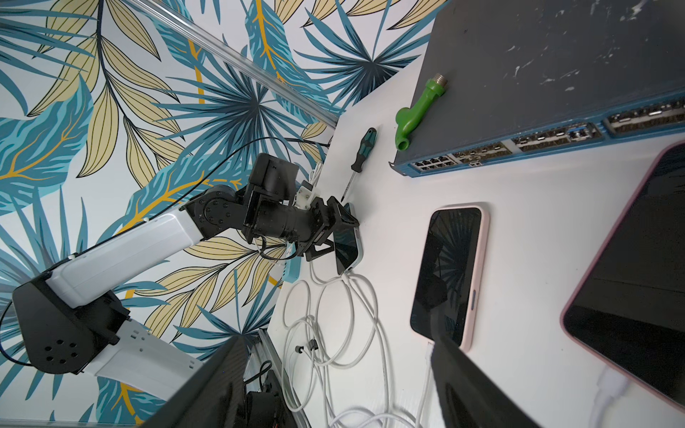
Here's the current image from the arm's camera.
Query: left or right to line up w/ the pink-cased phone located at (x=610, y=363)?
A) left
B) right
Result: B) right
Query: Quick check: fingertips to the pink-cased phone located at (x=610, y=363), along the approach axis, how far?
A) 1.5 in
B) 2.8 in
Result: A) 1.5 in
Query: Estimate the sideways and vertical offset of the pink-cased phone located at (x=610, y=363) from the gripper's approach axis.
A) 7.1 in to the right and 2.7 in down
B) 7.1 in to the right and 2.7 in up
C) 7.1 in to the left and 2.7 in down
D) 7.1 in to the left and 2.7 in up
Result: A) 7.1 in to the right and 2.7 in down
